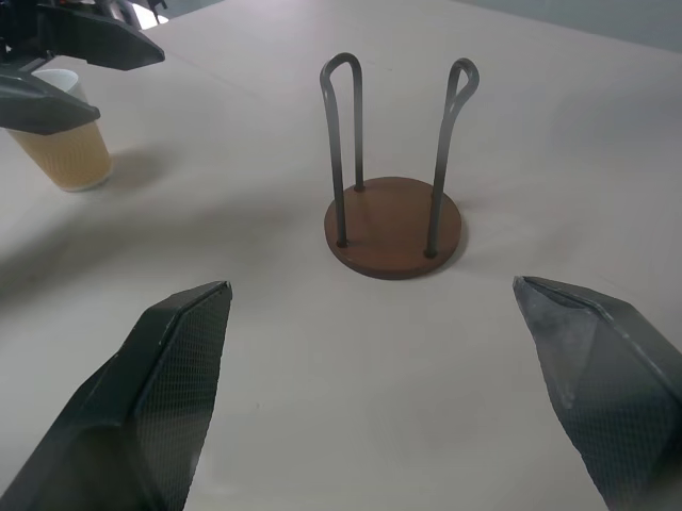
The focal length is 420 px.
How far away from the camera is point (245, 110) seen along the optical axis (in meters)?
0.487

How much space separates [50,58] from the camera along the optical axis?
0.250 m

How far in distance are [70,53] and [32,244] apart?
0.188 meters

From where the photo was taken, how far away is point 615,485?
0.068 m

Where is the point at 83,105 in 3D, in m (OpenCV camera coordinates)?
(-0.113, -0.067, 0.187)

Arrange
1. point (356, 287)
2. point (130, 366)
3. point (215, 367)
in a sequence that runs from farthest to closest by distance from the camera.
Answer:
1. point (356, 287)
2. point (215, 367)
3. point (130, 366)

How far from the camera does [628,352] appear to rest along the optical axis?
0.065 meters

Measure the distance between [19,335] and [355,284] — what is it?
0.804 feet

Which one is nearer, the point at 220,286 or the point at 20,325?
the point at 220,286

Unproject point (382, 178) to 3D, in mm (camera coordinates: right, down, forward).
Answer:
(40, -67, 366)

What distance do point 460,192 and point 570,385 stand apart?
30.2 centimetres

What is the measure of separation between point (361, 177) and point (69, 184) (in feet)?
0.914

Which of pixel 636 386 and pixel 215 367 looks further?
pixel 215 367

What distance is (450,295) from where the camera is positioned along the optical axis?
0.957 feet

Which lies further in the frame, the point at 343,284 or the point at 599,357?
the point at 343,284

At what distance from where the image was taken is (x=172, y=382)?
0.067m

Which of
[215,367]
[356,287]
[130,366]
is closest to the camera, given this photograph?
[130,366]

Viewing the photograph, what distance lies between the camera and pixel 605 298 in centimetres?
7.6

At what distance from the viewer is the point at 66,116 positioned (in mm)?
189

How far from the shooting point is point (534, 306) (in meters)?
0.093

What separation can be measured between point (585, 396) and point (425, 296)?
0.712 feet

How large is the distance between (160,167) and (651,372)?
436 mm

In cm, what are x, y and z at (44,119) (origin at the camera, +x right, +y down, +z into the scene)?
(-13.3, -6.2, 19.0)
